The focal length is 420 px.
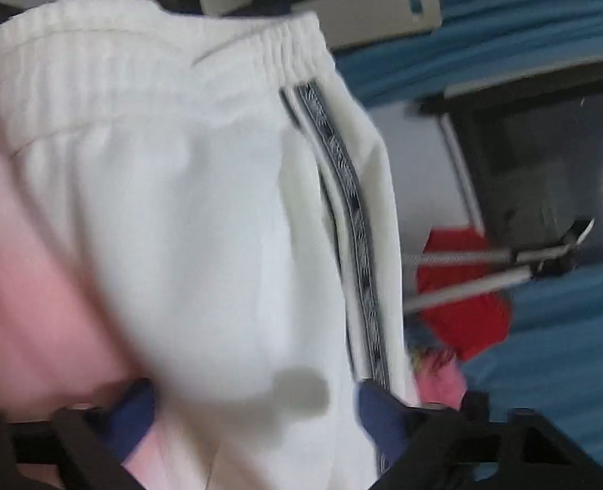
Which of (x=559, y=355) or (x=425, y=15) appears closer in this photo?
(x=425, y=15)

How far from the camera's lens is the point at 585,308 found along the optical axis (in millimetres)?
1534

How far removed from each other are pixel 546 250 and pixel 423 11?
803 mm

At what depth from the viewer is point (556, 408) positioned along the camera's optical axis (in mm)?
1620

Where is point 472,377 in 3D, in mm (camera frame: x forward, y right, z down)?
(1719, 778, 568)

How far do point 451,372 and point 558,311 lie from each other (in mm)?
592

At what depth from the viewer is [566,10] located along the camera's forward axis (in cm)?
144.4

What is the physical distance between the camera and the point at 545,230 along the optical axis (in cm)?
173.8

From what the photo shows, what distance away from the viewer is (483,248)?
1.369 meters

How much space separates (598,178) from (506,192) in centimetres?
50.7

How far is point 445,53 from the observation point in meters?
1.677

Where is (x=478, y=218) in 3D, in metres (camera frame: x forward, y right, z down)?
(1.810, 0.809, -0.135)

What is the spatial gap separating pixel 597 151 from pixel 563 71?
42.1cm

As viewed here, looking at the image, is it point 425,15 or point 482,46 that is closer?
point 425,15

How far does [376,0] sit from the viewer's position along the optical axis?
1.100 meters

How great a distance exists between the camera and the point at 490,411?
1.727 metres

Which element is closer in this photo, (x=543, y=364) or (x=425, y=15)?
(x=425, y=15)

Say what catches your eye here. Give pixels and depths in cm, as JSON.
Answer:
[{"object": "dark screen", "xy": [582, 158], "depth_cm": 168.5}]
